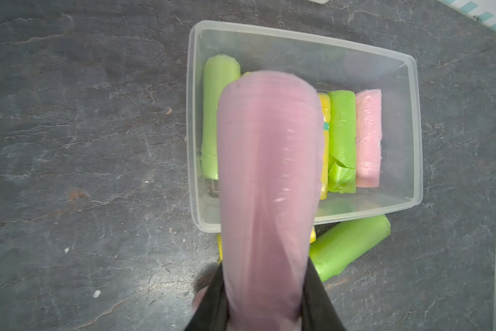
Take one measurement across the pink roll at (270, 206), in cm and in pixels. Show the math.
Physical size ~ 3.6 cm
Opposite edges: (220, 206), (317, 206)
Size in the image = 317 - 220 = 97 px
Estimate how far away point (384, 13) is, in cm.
38.6
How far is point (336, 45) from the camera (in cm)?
24.4
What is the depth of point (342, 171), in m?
0.282
